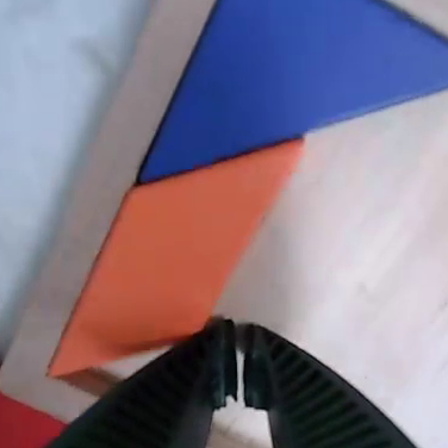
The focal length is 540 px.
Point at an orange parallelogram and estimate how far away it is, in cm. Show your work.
Pixel: (172, 259)
Opposite edges: (113, 221), (225, 285)
Span in pixels = sqrt((225 - 113)^2 + (285 - 221)^2) = 129 px
Real span: about 2.6 cm
Distance = focal length * real span / span in pixels = 540 * 2.6 / 129 = 10.9 cm
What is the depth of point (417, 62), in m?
0.098
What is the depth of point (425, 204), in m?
0.109
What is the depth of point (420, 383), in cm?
12.6
